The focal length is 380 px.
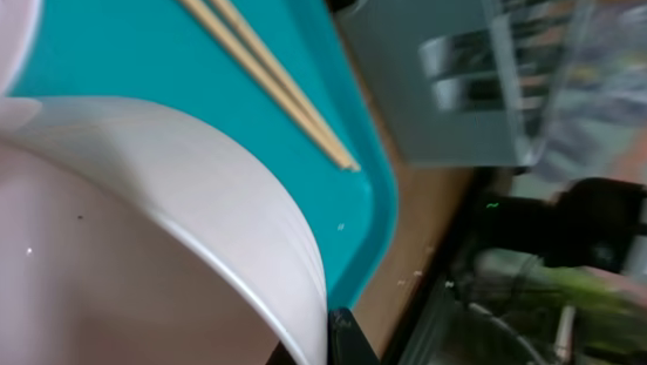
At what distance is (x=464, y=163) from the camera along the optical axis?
314 mm

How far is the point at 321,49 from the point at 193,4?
87mm

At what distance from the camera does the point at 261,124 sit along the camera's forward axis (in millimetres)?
216

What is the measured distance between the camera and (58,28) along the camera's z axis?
141 millimetres

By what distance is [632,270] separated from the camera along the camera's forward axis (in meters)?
0.32

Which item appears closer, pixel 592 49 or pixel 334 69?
pixel 334 69

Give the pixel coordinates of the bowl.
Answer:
[183, 221]

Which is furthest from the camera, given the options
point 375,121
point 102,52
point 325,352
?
point 375,121

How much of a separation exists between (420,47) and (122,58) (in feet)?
0.58

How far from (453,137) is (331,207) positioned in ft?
0.37

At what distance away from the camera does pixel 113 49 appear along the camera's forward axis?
155mm

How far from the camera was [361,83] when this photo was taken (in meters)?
0.29

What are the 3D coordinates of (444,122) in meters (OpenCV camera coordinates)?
(0.092, -0.045, 0.289)

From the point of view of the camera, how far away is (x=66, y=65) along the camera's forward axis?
0.14 meters

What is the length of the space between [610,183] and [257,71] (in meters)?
0.36

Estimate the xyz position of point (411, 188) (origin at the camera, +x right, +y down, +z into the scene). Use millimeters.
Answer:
(82, 5, 353)

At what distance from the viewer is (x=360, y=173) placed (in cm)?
29.0
